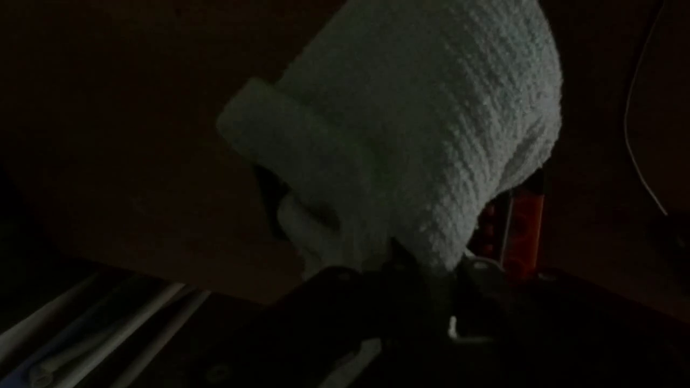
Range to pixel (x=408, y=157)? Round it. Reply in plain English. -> I'd say 5 inches.
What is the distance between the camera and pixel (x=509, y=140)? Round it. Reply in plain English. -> Estimated at 5 inches.
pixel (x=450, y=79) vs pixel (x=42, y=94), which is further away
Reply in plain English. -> Looks like pixel (x=42, y=94).
